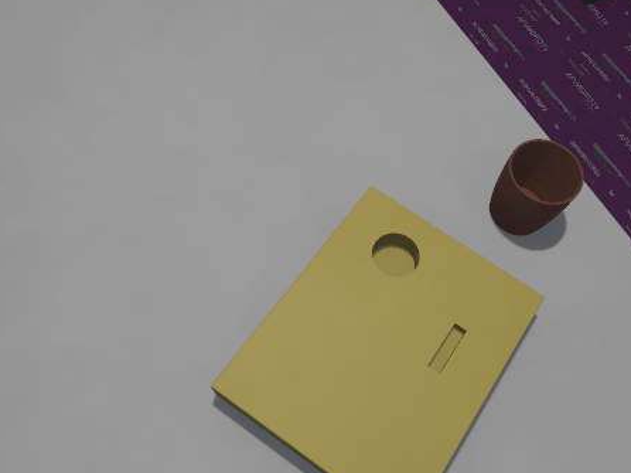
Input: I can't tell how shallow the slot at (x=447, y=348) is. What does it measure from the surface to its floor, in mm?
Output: 6 mm
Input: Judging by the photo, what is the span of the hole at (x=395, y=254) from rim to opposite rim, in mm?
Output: 31 mm
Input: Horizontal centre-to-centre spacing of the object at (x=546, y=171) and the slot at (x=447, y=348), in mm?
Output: 130 mm
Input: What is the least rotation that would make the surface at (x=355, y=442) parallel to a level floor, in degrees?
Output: 0 degrees
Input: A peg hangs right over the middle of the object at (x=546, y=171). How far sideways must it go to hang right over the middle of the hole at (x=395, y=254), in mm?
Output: 109 mm
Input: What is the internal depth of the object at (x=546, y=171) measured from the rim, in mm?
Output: 50 mm
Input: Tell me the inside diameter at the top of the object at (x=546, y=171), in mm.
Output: 47 mm
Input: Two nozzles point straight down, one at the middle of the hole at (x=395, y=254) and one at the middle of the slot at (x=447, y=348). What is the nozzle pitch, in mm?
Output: 68 mm
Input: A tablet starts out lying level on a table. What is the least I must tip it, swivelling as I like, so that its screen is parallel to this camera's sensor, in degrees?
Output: 27 degrees
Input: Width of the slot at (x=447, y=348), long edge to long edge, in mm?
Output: 9 mm
